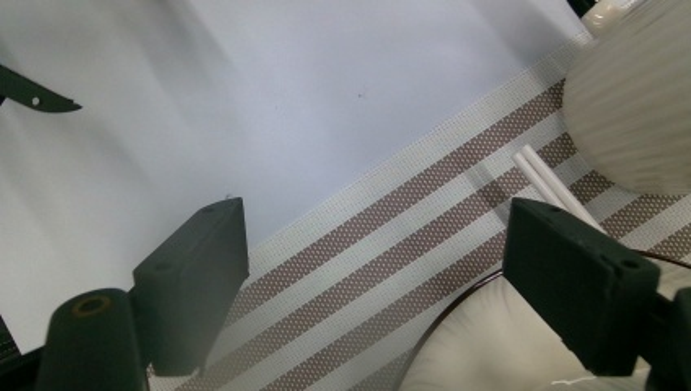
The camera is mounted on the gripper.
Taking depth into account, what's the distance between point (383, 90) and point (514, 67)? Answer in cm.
about 7 centimetres
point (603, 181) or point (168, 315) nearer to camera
point (168, 315)
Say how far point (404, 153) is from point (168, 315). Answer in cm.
about 14 centimetres
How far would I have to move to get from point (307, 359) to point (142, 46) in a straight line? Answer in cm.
about 18 centimetres
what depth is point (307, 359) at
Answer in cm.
about 17 centimetres
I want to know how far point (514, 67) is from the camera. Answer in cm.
about 18 centimetres
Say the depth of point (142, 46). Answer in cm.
about 19 centimetres
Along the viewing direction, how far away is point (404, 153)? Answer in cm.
about 18 centimetres
